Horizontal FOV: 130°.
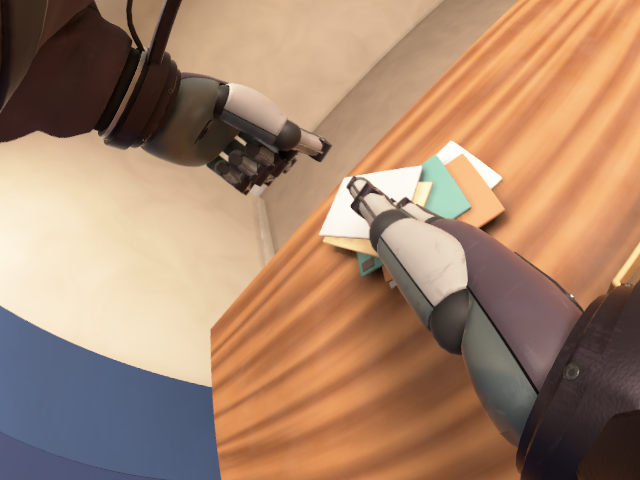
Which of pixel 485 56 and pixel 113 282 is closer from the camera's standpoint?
pixel 485 56

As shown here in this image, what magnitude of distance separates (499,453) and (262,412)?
291mm

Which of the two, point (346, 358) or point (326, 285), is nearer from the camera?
point (346, 358)

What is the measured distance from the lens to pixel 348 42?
222.4 centimetres

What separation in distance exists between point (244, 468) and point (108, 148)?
6.864 ft

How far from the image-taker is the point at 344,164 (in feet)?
6.488

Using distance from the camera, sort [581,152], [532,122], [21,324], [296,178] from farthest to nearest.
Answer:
[296,178]
[21,324]
[532,122]
[581,152]

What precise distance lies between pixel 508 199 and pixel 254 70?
2.613m

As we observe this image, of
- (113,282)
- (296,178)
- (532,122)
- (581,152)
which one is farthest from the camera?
(296,178)

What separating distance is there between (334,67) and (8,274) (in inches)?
111.66

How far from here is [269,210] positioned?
2601 mm

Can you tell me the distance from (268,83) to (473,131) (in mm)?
2522

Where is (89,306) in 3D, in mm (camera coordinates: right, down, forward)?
(-887, 256, 806)

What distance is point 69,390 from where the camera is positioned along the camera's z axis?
0.422m

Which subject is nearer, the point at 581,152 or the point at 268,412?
the point at 581,152

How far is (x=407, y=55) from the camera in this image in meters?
2.043

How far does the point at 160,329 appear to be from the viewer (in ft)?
3.300

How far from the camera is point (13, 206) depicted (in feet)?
2.306

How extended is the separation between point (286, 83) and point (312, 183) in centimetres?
106.3

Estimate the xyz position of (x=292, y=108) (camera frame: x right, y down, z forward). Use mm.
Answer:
(-267, -1276, 2517)

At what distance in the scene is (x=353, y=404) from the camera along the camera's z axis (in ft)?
0.777

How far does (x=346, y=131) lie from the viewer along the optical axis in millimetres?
2188

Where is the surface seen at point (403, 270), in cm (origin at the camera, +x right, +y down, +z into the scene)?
(2.9, 1.1, 9.5)
